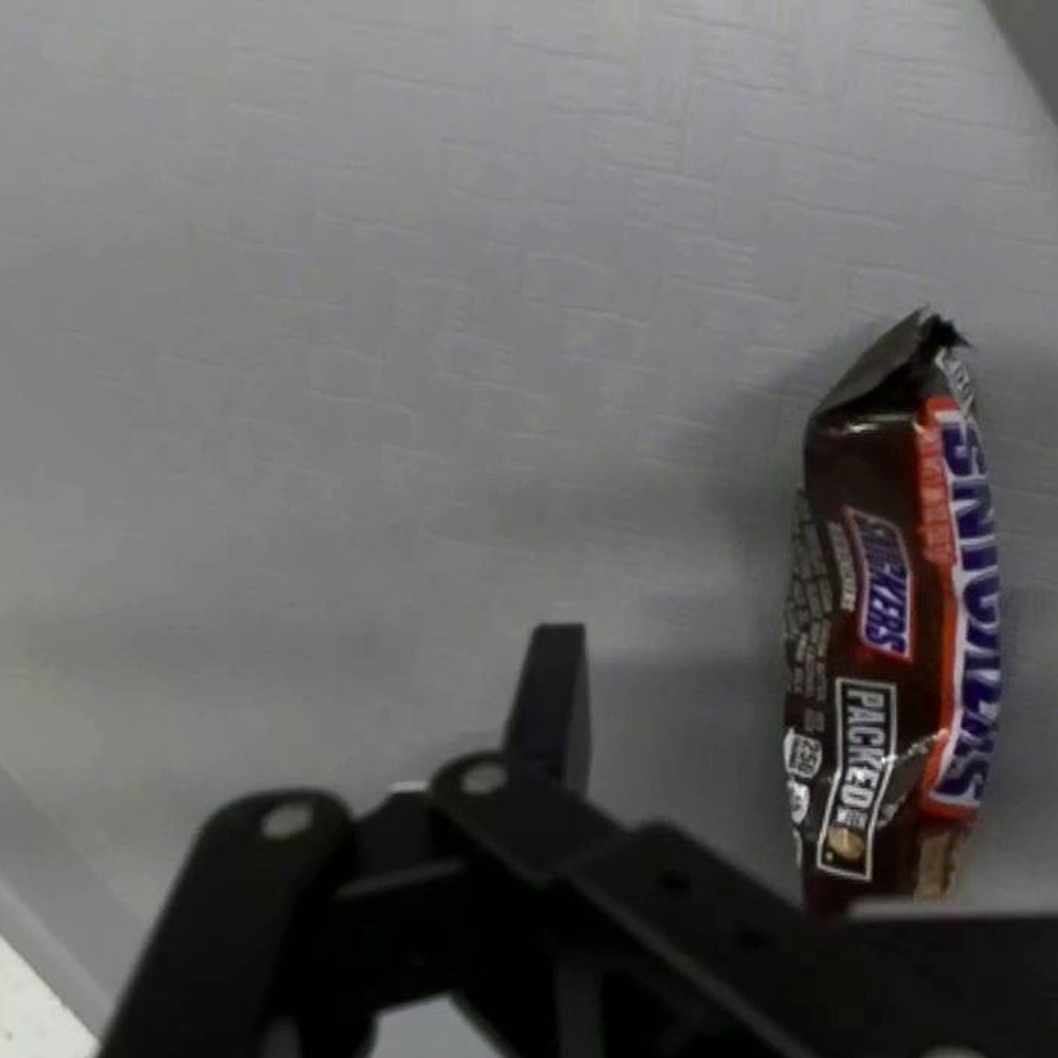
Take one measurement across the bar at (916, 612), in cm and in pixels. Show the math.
Physical span: about 3.8 cm
Opposite edges: (783, 612), (1000, 612)
Span in pixels = 1000 - 783 = 217 px
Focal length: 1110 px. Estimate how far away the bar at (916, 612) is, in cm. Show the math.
Depth = focal length * physical span / span in pixels = 1110 * 3.8 / 217 = 19.4 cm
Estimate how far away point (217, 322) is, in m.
0.215
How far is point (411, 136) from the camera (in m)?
0.196
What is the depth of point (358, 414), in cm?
21.6
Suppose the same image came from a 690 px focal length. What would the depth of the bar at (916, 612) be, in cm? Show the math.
Depth = focal length * physical span / span in pixels = 690 * 3.8 / 217 = 12.1 cm
